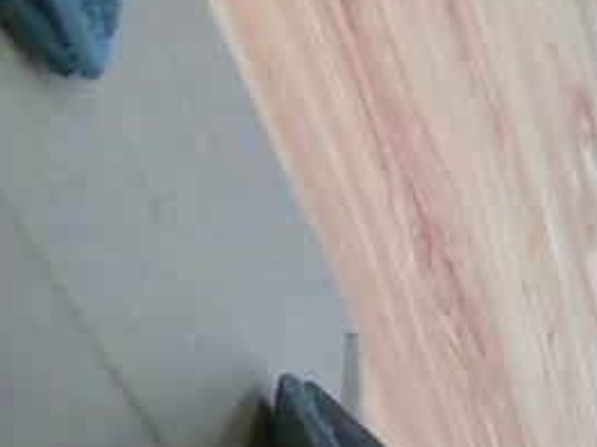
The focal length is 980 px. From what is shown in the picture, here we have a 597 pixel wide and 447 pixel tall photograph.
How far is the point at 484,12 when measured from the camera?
462mm

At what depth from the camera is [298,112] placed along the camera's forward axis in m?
0.336

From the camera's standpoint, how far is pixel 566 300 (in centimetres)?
52.6

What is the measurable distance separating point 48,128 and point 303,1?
0.253 m

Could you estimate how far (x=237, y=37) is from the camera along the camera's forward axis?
31.0 cm

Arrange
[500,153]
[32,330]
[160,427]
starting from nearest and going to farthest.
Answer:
[32,330] → [160,427] → [500,153]

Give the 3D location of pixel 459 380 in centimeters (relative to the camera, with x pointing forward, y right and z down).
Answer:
(42.6, 6.6, 6.7)

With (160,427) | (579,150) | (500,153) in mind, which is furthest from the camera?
(579,150)

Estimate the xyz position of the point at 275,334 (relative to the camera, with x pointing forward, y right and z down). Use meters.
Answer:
(0.151, -0.004, 0.017)

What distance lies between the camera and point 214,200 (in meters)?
0.134

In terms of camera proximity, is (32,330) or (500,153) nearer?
(32,330)

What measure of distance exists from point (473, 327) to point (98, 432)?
34.6 centimetres

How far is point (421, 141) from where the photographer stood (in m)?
0.405

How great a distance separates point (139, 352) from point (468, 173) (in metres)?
0.342

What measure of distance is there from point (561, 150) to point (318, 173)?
22.5 cm

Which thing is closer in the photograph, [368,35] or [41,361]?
[41,361]

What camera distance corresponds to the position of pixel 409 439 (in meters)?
0.387

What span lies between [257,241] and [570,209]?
417 millimetres

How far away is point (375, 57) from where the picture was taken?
38.1 cm

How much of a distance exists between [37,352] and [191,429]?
33mm

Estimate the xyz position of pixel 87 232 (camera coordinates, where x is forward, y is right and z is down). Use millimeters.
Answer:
(104, -23, 1)

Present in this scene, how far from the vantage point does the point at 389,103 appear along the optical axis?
0.386 metres

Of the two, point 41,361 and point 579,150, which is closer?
point 41,361
